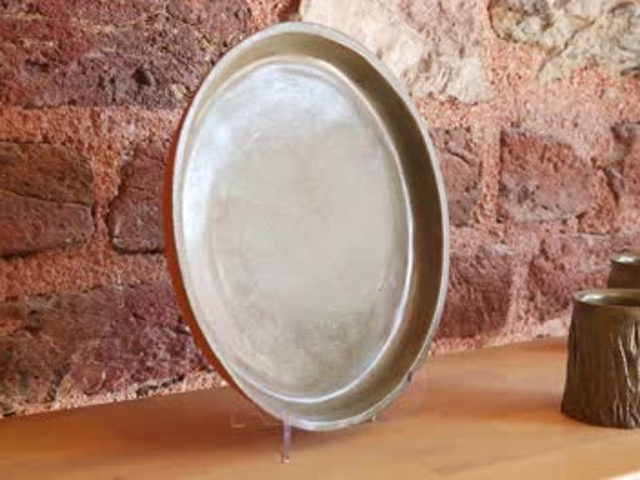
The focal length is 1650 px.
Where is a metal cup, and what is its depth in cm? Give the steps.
Position in the image: (622, 359)
Endpoints: (619, 428), (628, 290)
Apparent span = sqrt((628 - 619)**2 + (428 - 290)**2) = 138 px
Physical span ~ 9.6 cm
Depth = focal length * physical span / apparent span = 1650 * 9.6 / 138 = 114.8 cm
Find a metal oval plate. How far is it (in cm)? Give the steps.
Position in the image: (308, 228)
Endpoints: (286, 24), (333, 428)
Apparent span = sqrt((333 - 286)**2 + (428 - 24)**2) = 407 px
Physical span ~ 27.9 cm
Depth = focal length * physical span / apparent span = 1650 * 27.9 / 407 = 113.1 cm
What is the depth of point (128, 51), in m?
1.17
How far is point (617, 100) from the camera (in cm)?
141.4
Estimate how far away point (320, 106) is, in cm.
115.1
